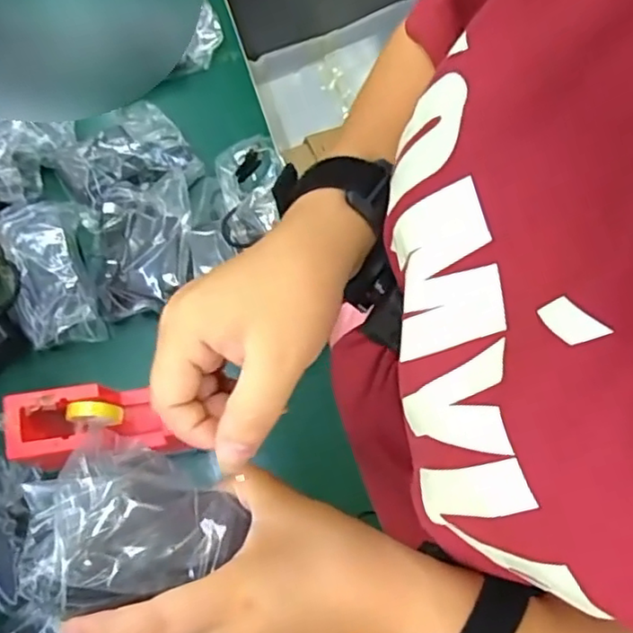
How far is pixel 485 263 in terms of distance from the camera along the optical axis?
217 millimetres

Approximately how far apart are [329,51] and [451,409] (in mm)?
1016

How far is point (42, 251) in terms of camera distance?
54.0 cm

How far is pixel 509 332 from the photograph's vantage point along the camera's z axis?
206 mm

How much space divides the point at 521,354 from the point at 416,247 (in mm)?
62

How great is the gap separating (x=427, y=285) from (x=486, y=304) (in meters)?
0.026

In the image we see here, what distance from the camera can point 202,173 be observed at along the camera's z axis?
1.901 feet

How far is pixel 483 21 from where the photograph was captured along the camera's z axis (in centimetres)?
22.8

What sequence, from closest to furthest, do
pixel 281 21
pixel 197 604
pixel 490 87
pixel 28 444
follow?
pixel 490 87 < pixel 197 604 < pixel 28 444 < pixel 281 21

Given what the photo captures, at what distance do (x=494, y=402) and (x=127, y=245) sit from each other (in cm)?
40.9

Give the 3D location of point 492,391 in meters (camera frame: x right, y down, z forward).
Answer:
(0.059, 0.025, 0.202)

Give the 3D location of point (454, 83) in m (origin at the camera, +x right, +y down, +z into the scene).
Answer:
(0.051, -0.083, 0.232)

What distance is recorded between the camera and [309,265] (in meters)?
0.261

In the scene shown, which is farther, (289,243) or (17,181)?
(17,181)

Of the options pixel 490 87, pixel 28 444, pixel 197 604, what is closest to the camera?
pixel 490 87

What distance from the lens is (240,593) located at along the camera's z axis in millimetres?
254

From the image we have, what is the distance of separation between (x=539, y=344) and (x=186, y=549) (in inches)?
7.42

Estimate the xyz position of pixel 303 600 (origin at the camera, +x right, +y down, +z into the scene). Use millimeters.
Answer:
(-5, 123, 256)

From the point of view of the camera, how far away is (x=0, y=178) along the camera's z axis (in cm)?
54.6

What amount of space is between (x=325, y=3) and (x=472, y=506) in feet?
3.274

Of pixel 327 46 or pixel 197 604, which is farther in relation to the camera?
pixel 327 46

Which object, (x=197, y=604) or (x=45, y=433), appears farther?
(x=45, y=433)

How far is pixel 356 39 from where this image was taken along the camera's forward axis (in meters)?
1.113
